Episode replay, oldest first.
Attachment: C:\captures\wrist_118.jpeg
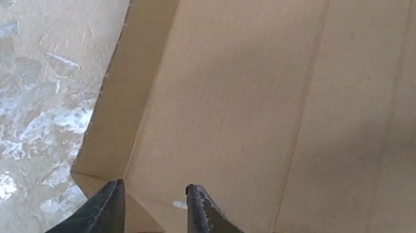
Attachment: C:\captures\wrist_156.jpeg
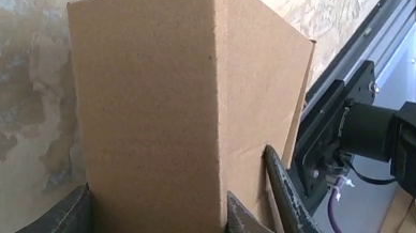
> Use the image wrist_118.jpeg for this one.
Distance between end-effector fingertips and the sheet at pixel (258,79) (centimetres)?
12.9 cm
